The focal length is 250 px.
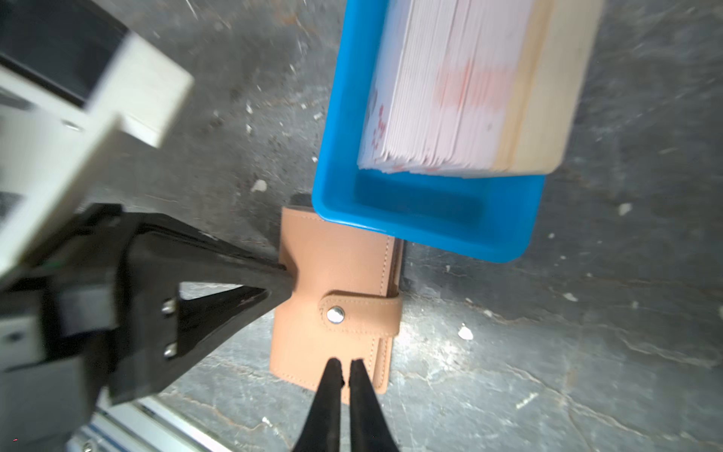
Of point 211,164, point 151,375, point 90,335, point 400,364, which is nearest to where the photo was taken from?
point 90,335

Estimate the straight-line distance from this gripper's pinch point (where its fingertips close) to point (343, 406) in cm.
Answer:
10.0

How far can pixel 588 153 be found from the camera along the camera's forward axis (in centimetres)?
12.9

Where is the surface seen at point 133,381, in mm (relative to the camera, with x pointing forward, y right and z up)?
(108, -91, -61)

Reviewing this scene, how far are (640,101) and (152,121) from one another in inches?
8.61

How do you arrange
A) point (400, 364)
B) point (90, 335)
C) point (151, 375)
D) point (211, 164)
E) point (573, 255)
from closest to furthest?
1. point (90, 335)
2. point (151, 375)
3. point (573, 255)
4. point (400, 364)
5. point (211, 164)

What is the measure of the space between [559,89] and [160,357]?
0.188 metres

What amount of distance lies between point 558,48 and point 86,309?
0.183 m

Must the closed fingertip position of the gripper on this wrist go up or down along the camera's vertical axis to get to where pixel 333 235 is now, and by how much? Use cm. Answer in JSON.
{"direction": "up", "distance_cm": 4.6}

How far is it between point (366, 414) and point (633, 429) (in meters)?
0.166

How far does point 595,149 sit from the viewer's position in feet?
0.422

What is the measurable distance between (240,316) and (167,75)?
108 mm

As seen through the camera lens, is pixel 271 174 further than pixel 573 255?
Yes

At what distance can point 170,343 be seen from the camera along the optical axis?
0.377ft

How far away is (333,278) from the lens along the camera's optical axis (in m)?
0.153

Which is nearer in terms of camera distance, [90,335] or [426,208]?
[90,335]

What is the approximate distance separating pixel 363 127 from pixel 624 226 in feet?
0.462

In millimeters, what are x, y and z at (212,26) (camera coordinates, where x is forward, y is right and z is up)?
(186, -99, 137)

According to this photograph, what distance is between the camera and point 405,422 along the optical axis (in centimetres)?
16.4

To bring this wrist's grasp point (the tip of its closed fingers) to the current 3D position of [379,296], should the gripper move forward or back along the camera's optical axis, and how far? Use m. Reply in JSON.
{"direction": "forward", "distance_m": 0.052}

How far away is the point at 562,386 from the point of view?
139mm

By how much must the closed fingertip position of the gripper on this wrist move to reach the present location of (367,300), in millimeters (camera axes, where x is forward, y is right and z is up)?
(51, 10, 11)

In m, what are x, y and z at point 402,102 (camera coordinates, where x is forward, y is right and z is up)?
(0.102, 0.022, 0.047)

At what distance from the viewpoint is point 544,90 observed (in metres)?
0.091

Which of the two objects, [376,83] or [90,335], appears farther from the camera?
[376,83]

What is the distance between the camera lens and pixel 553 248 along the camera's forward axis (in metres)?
0.136

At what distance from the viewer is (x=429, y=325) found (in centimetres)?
15.6
